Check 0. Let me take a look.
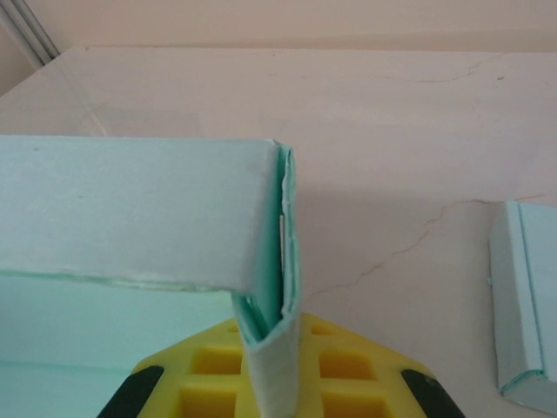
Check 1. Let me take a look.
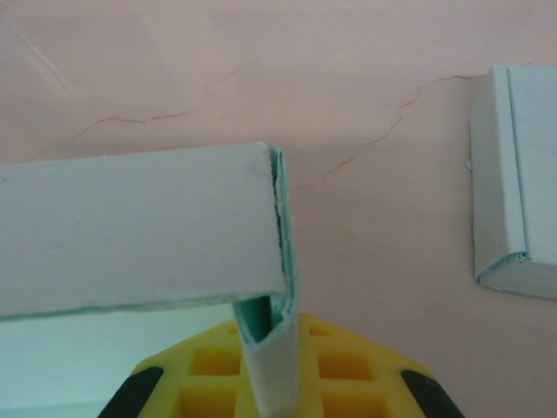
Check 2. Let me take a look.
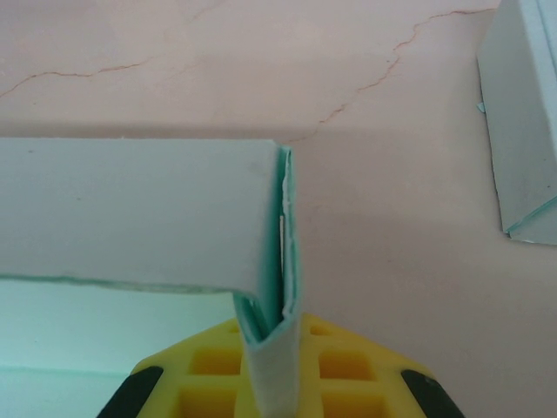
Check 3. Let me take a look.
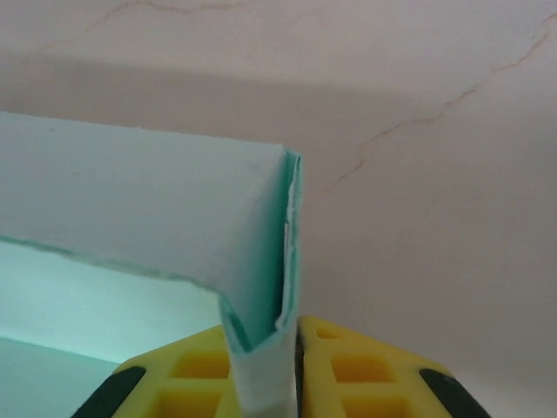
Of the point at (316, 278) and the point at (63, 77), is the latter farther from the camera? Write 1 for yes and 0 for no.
1
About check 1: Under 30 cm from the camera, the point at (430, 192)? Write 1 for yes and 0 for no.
1
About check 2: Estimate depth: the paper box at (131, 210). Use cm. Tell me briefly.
8.0 cm, roughly.
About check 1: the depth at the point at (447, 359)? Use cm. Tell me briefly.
About 15.4 cm from the camera.
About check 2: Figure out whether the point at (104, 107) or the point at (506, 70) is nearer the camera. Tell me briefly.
the point at (506, 70)
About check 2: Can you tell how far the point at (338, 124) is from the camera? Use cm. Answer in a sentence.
Its depth is about 17.2 cm.
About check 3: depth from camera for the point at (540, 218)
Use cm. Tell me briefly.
Approximately 14.6 cm.
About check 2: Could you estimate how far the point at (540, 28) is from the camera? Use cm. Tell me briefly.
Around 13.1 cm.
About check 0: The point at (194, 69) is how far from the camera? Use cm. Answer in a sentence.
The depth is 47.5 cm.
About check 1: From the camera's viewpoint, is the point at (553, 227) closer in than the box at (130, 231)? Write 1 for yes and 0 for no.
0
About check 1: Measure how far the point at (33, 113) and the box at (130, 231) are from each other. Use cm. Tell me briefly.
Estimated: 29.9 cm.
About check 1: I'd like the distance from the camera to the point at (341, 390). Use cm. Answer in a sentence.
I'd estimate 5.8 cm.
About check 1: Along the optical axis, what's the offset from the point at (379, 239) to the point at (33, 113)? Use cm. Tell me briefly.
Around 9.5 cm deeper.
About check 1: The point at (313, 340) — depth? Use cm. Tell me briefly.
Looks like 7.5 cm.
